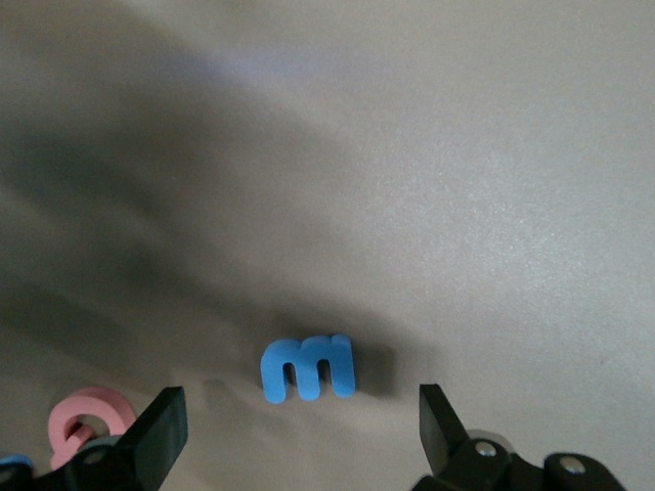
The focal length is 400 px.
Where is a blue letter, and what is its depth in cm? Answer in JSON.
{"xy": [303, 355], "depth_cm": 15.4}
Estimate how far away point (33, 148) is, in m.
0.149
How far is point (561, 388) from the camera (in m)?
0.163
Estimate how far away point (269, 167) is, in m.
0.150
